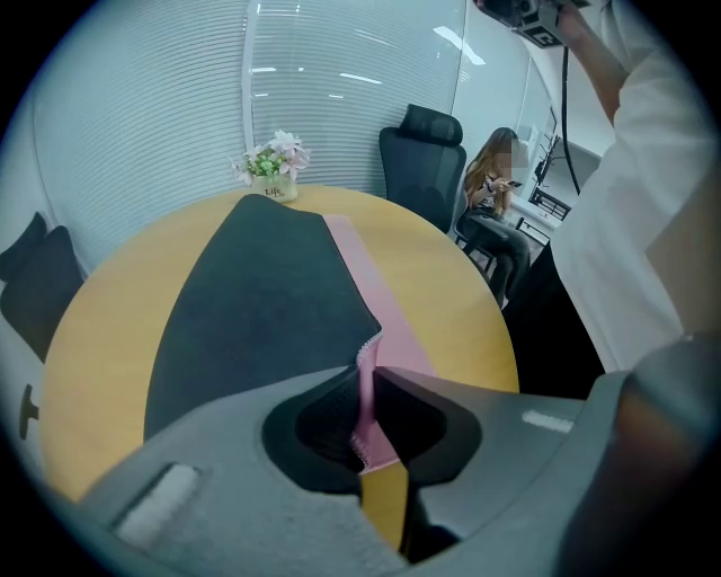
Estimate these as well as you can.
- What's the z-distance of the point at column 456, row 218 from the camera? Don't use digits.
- One hundred fifteen centimetres
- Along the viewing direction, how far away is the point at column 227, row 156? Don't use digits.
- Forty-five centimetres
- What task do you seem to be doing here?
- I seem to be handling or folding a pink and dark piece of fabric on a table.
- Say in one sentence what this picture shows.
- A gripper holds the edge of a pink cloth-like piece over a round wooden table with a large dark sheet on it, in an office with people nearby.
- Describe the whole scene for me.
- My gripper is over a round, light wood table, with its jaws around the edge of a pink piece next to a large dark sheet. A small pot of pale flowers sits at the far side of the table, with black office chairs around it and a glass wall with blinds behind. On the right, someone with long hair sits looking at something in their hands, and a person in a white top stands close by.
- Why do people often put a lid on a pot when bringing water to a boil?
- A lid traps heat and steam, so the water boils sooner.
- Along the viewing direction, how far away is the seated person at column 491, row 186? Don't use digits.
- Seventy-eight centimetres
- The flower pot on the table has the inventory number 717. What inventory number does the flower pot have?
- 717
